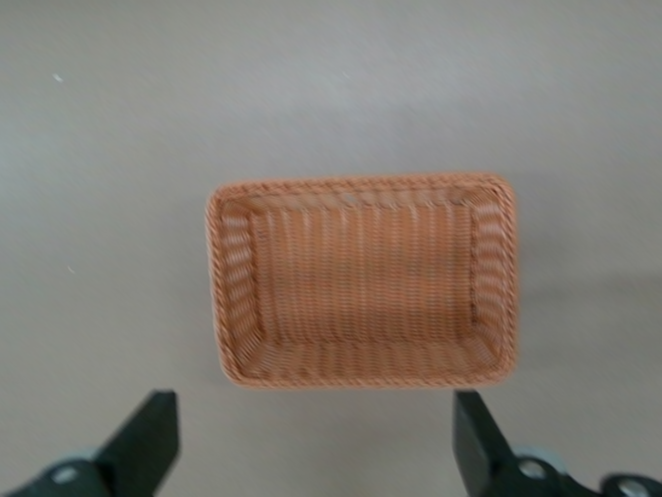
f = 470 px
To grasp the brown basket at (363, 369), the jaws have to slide right.
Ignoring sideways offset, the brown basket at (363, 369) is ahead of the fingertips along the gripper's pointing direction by 14.8 inches.
